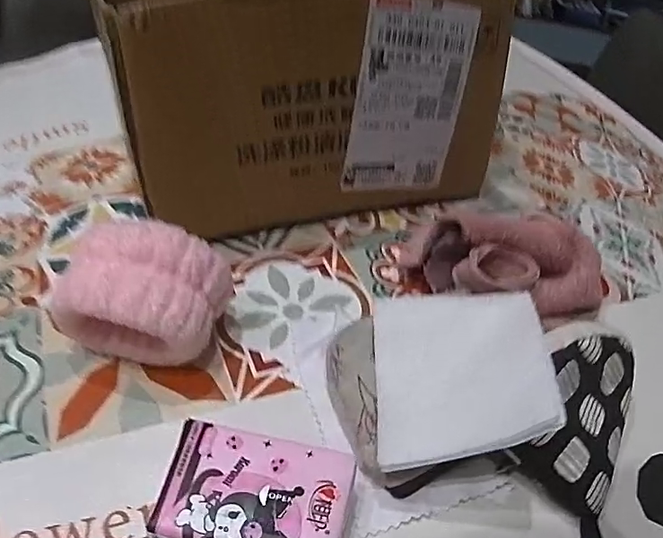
Estimate the distance from the camera to the spot at 103,468.
8.5 inches

Find the depth of the spot at 634,450.
10.0 inches

What depth would a depth sensor at the camera report for the spot at 621,293?
13.6 inches

Measured from the camera, is the spot at 553,65 farther than the spot at 487,409? (yes/no)
yes

How far does the spot at 449,204 lie from the point of view of this shot?
15.3 inches

i need the depth for the spot at 510,176
17.0 inches

